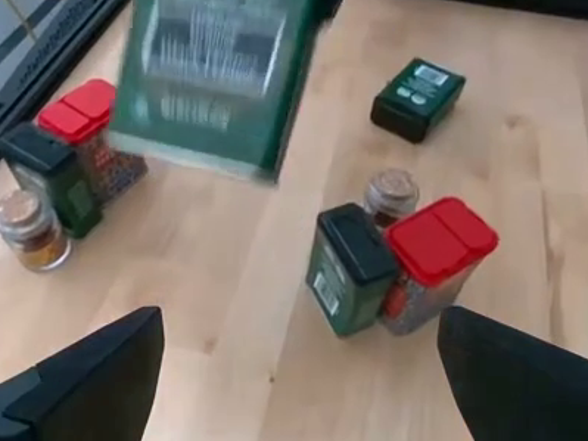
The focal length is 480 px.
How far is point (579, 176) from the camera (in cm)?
43.7
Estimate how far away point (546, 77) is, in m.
0.52
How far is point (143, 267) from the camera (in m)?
0.38
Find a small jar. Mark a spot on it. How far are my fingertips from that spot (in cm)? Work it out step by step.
Where the fingertips would meet: at (298, 334), depth ≈ 11.0 cm
Small jar: at (30, 229), depth ≈ 34.1 cm
Ahead = object depth - fingertip depth = 34.1 - 11.0 = 23.1 cm
Right of the fingertips ≈ -17.1 cm
Down from the fingertips ≈ -3.5 cm
Total distance = √(ahead² + right² + down²) = √(23.1² + (-17.1)² + (-3.5)²) = 29.0 cm
